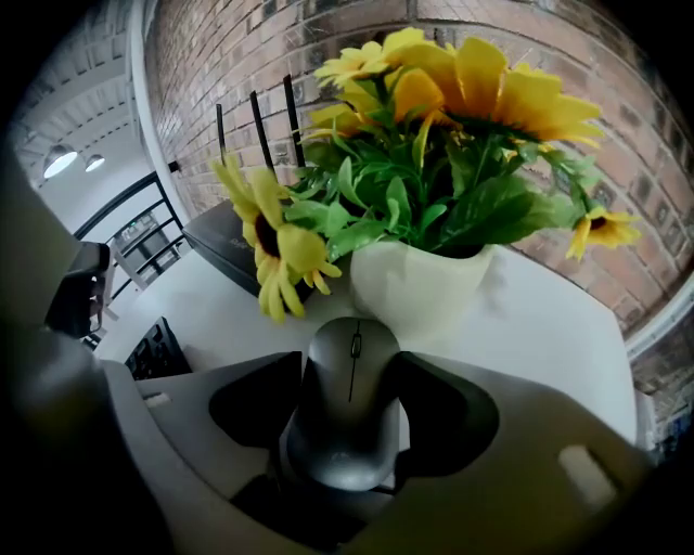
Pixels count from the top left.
Estimate how far the surface at (x=449, y=204) lies from the grey mouse at (x=349, y=401) in the physical scene.
Answer: 11.6 cm
Compared with the grey mouse at (x=349, y=401), is the surface at (x=446, y=325) closer to the camera?
Answer: No
Estimate the true distance between the surface at (x=454, y=209) and the surface at (x=455, y=246).
Answer: 2.4 cm
Tell me how far into the scene the surface at (x=467, y=177) sits, measured from the camera.
Answer: 6.4 cm
Distance between the surface at (x=446, y=325) and the surface at (x=322, y=369) please
Answer: 10.2 cm
So how far is the surface at (x=450, y=209) from the surface at (x=467, y=177)?
Answer: 1.9 cm
